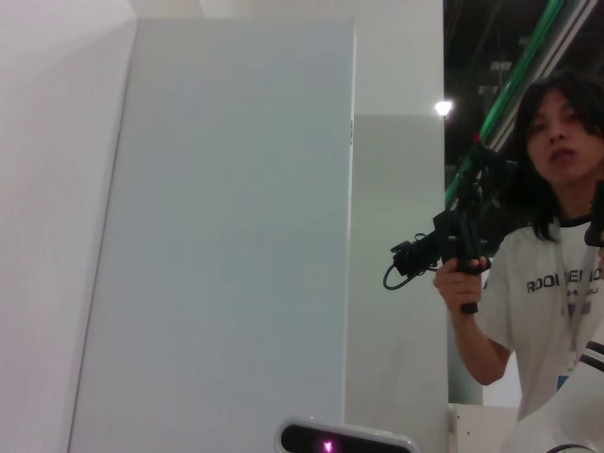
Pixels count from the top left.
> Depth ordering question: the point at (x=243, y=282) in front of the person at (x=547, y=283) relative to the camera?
yes
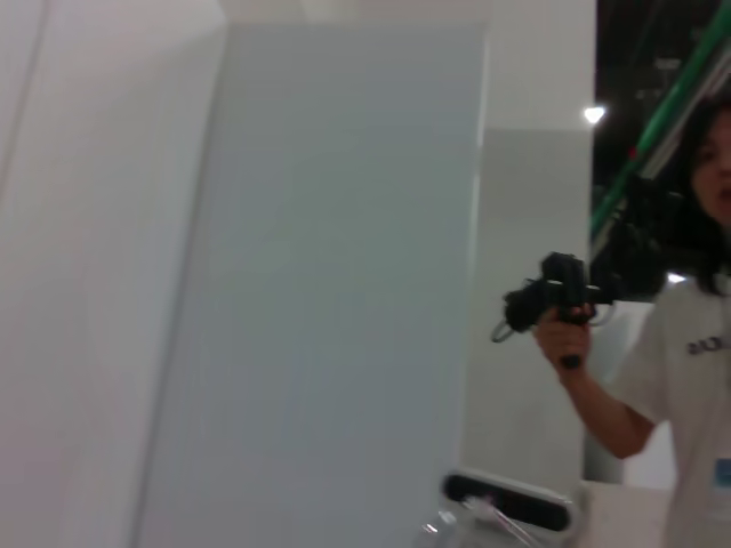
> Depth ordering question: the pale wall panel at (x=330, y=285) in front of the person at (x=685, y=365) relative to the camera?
yes
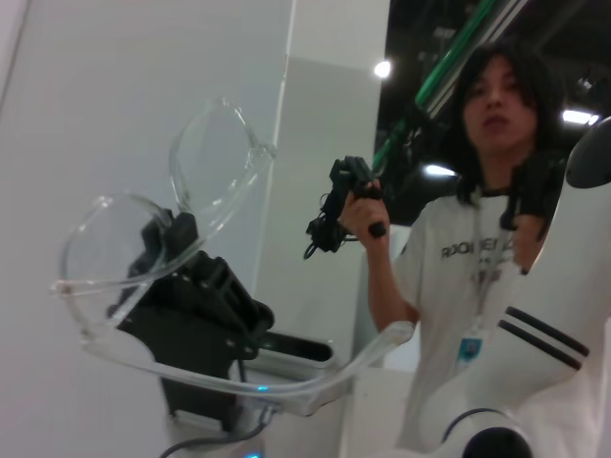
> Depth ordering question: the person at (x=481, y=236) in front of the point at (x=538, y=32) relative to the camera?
yes
